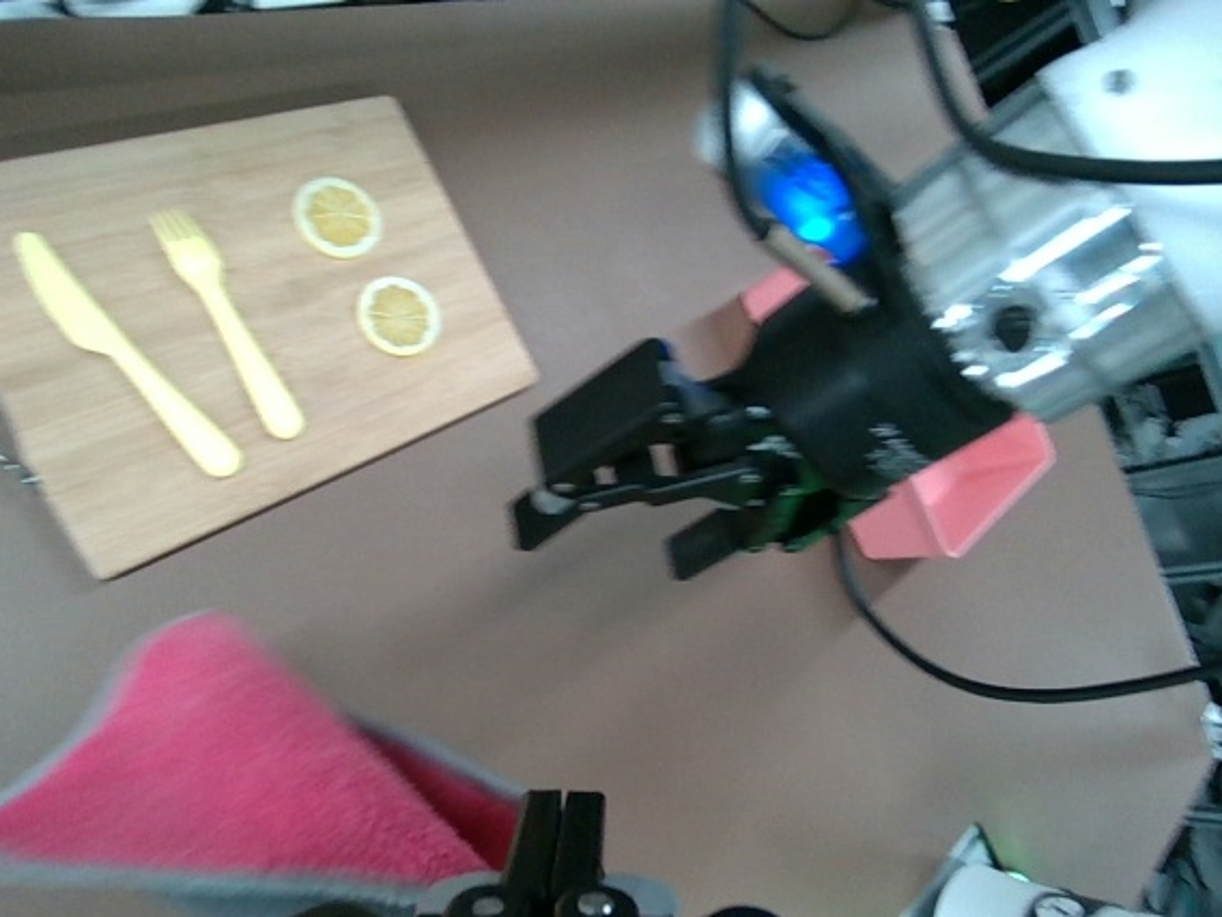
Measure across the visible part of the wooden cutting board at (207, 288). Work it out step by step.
Physical size: about 24.7 cm
Opposite edges: (138, 137), (300, 489)
Size in pixels = sqrt((300 - 138)^2 + (489 - 137)^2) = 387 px
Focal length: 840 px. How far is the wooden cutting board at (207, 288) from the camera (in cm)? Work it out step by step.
Depth = focal length * physical size / size in pixels = 840 * 24.7 / 387 = 53.6 cm
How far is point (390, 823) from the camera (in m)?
0.209
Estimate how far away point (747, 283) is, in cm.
85.6
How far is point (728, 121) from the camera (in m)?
0.281
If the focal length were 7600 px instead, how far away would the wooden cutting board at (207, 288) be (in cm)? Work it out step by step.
Depth = focal length * physical size / size in pixels = 7600 * 24.7 / 387 = 485.1 cm
